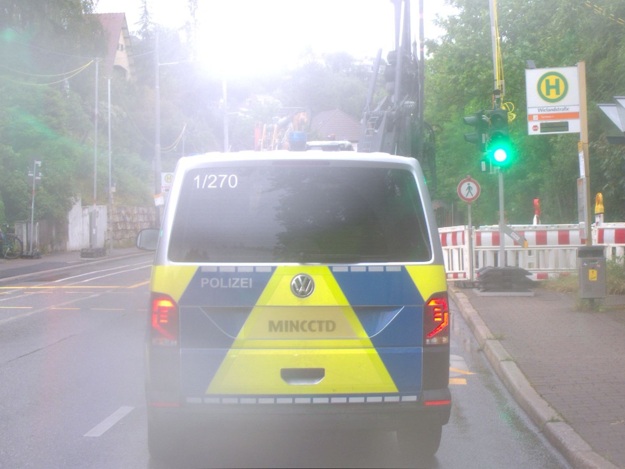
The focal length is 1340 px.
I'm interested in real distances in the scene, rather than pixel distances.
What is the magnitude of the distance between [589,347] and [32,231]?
28337mm

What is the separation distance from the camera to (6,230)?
35999 mm

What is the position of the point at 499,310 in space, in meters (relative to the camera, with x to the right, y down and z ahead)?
(2.62, 1.07, 18.82)

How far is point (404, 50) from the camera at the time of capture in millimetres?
57494

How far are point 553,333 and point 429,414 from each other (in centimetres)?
836

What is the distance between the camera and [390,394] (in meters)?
7.61

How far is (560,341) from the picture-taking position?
48.4 ft

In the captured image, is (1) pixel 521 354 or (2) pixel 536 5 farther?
(2) pixel 536 5

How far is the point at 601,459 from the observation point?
815 centimetres

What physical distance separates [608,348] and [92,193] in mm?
35479

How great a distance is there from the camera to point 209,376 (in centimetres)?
759

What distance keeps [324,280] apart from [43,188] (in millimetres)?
35863

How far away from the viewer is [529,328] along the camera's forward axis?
1636cm

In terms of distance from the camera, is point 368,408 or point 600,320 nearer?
point 368,408

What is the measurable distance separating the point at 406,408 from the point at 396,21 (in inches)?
1994

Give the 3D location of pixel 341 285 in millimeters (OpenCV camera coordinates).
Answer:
(162, 289, 7576)

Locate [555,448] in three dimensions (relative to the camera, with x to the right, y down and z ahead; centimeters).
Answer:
(166, 145, 918)

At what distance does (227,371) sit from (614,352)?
711cm

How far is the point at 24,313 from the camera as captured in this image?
19370mm

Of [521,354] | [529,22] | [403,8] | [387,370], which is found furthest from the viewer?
[403,8]

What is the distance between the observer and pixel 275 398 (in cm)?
754

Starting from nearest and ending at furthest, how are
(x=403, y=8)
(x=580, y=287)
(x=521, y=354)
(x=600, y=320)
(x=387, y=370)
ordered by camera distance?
(x=387, y=370)
(x=521, y=354)
(x=600, y=320)
(x=580, y=287)
(x=403, y=8)

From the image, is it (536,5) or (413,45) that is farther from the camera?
(413,45)
